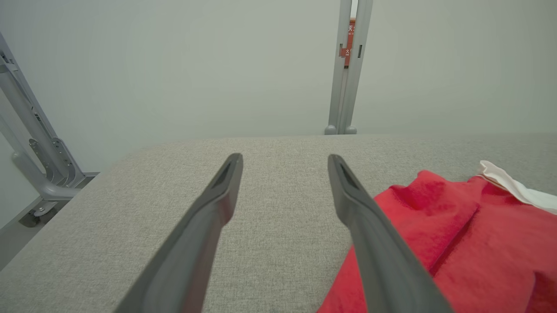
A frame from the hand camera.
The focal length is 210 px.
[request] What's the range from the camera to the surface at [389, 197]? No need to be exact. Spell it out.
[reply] twenty-five centimetres
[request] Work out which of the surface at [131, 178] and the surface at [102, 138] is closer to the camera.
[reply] the surface at [131, 178]
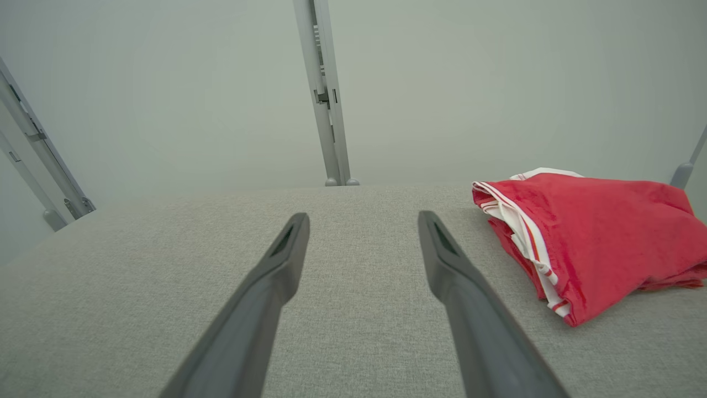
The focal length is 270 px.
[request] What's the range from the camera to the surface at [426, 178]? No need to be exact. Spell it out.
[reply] eighty centimetres
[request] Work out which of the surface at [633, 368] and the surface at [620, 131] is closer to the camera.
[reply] the surface at [633, 368]
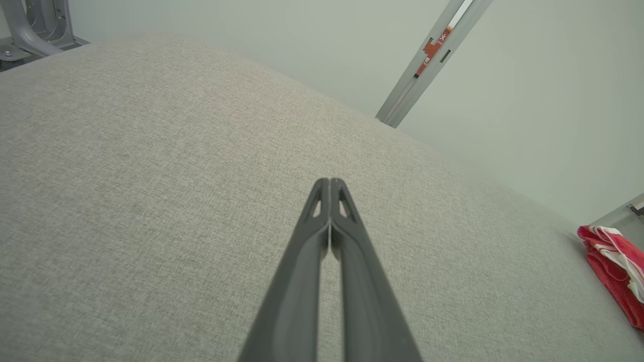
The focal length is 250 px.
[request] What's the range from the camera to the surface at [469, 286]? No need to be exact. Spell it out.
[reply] twenty-five centimetres
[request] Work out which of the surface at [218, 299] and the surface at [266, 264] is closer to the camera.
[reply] the surface at [218, 299]
